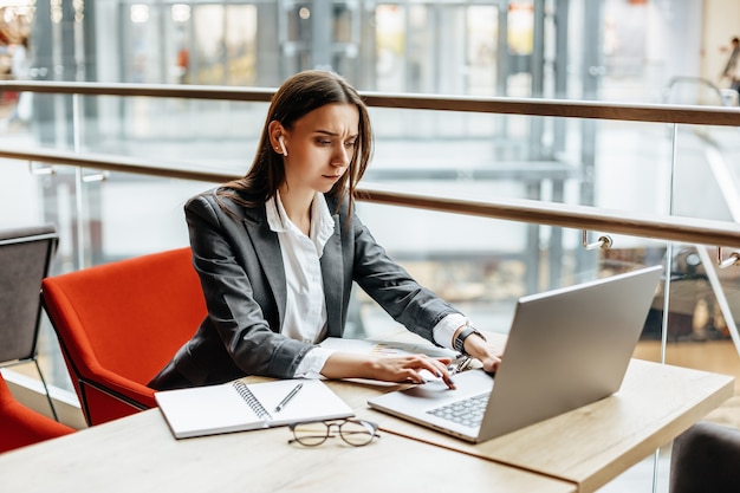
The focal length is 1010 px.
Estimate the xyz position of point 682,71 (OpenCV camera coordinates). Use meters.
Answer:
(5.19, -2.90, 16.78)

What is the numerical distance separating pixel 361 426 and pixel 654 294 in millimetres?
570

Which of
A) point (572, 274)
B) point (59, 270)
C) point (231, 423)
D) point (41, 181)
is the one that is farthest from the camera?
point (572, 274)

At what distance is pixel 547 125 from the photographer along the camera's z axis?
15.9 meters

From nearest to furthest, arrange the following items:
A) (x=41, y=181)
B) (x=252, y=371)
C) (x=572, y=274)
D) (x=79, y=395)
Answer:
1. (x=252, y=371)
2. (x=79, y=395)
3. (x=41, y=181)
4. (x=572, y=274)

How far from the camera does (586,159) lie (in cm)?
1555

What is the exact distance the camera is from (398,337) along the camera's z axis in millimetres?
2252

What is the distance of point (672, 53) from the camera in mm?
16844

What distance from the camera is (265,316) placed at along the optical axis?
2.19 metres

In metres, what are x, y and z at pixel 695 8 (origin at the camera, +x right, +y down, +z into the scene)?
(5.50, -4.01, 17.06)

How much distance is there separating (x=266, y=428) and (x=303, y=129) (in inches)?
29.8

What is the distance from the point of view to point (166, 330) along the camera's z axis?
2.57 m

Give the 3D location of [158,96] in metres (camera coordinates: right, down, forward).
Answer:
(-0.75, -0.54, 3.61)

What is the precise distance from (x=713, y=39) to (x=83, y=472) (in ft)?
55.3

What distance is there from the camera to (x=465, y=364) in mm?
1972

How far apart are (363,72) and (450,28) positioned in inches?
56.0

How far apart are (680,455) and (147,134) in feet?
42.9

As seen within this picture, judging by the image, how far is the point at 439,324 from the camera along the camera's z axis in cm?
213

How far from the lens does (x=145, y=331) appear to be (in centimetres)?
252

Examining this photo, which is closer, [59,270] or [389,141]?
[59,270]

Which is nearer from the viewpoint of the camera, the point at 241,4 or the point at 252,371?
the point at 252,371

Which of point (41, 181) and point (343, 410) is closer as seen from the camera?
point (343, 410)

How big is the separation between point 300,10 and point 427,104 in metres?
11.9
